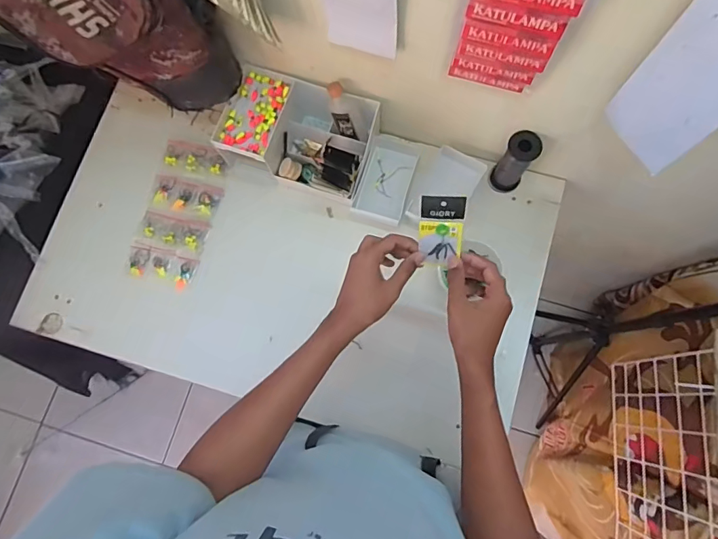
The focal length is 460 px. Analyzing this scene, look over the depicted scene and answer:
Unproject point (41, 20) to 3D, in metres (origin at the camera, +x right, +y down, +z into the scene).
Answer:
(-0.331, -0.259, 0.487)

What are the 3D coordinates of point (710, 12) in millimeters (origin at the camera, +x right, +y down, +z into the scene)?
(295, -216, 387)

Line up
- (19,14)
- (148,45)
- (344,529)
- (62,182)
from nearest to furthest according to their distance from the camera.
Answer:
1. (344,529)
2. (19,14)
3. (148,45)
4. (62,182)

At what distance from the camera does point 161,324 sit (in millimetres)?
751

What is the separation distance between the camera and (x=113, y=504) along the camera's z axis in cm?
32.1

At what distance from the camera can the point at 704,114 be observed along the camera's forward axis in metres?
0.444

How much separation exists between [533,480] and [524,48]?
1.123m

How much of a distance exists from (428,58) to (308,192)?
0.963 ft

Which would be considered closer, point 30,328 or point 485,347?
point 485,347

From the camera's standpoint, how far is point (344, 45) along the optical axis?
2.013ft

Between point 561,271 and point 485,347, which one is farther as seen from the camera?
point 561,271

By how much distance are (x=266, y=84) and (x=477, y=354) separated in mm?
532

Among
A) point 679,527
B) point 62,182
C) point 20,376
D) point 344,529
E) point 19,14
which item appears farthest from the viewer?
point 20,376

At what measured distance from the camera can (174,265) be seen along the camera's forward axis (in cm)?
77.4

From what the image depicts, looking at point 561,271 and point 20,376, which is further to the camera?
point 20,376

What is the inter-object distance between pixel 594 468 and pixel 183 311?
89.3cm

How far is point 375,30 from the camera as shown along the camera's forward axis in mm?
564

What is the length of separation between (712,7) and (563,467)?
101.5 centimetres

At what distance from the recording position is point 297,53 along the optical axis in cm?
66.3

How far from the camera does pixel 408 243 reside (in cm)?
55.0

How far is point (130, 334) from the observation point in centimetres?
75.1

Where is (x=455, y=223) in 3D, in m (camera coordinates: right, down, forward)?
(0.110, -0.052, 0.527)

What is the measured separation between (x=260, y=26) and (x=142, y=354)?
0.515m
